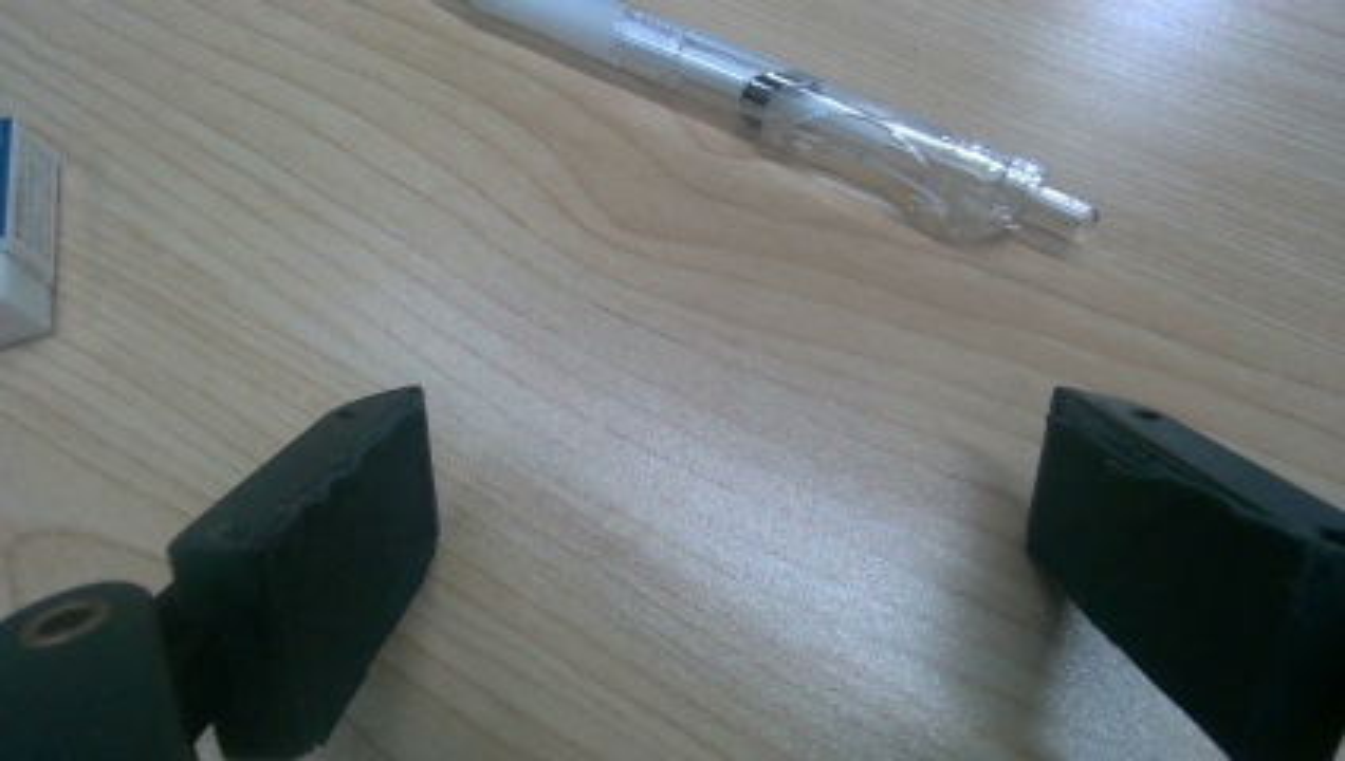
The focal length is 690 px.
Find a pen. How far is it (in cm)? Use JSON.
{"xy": [972, 195], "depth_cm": 12.2}
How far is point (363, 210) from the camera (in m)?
0.129
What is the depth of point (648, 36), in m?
0.138
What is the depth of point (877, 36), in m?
0.151
